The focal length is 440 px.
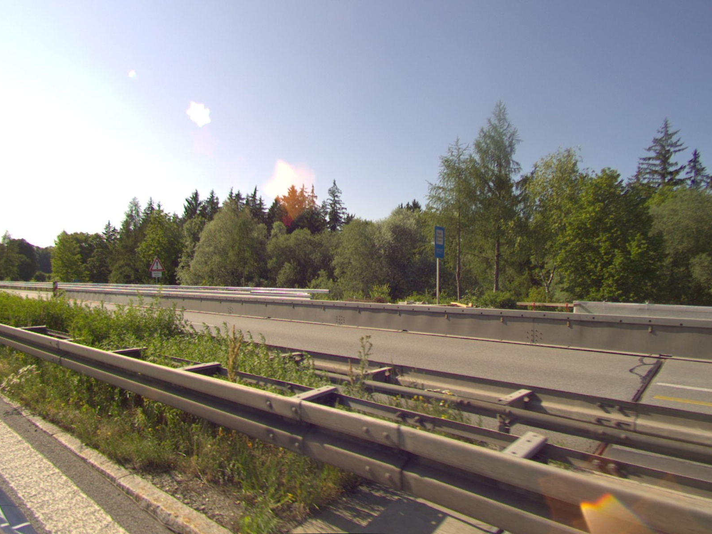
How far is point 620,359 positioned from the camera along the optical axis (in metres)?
8.72

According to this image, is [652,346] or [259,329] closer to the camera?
[652,346]

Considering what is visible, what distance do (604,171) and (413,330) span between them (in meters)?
11.2

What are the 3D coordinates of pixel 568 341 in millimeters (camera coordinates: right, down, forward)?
(4678, 1608, 10009)

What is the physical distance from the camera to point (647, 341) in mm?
9101

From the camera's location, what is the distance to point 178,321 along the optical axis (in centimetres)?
1614

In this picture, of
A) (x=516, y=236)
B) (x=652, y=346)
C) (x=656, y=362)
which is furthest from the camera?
(x=516, y=236)

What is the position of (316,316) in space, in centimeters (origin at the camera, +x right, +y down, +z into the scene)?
(-134, 161, 1484)

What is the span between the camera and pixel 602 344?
959 centimetres

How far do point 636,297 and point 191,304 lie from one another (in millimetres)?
17940

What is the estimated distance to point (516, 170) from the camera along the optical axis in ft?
80.0

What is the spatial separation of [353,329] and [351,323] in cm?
77

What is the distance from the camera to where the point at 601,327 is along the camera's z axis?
9589mm

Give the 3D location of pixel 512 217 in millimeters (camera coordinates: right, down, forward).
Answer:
(8297, -2569, 24021)

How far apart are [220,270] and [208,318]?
43860 mm

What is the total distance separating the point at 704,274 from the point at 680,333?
21.0 meters

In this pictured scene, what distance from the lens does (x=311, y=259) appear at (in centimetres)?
5344

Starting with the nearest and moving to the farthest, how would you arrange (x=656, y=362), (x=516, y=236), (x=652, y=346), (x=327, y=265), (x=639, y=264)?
1. (x=656, y=362)
2. (x=652, y=346)
3. (x=639, y=264)
4. (x=516, y=236)
5. (x=327, y=265)

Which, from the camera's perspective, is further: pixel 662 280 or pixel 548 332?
pixel 662 280

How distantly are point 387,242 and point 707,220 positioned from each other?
73.9 ft

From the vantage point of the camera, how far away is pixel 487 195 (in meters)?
22.5

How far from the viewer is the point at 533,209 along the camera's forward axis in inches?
810
